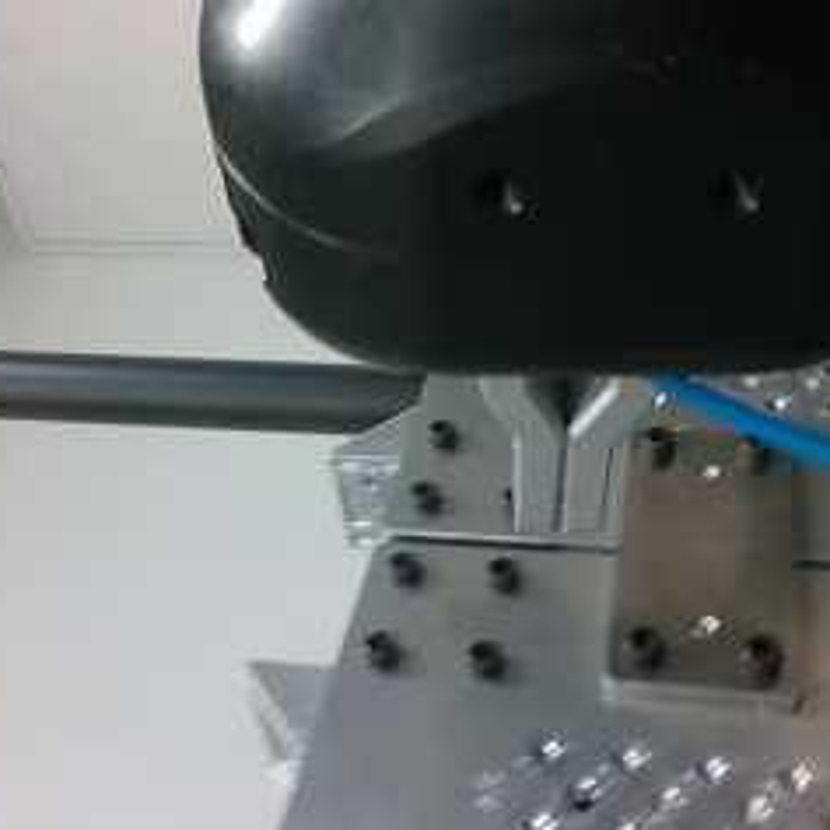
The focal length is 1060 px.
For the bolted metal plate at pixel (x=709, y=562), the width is 4.9 cm.
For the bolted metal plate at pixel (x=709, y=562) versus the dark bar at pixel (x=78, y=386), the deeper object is the dark bar.
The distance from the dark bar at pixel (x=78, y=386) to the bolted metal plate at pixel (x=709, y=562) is 28.3 cm.
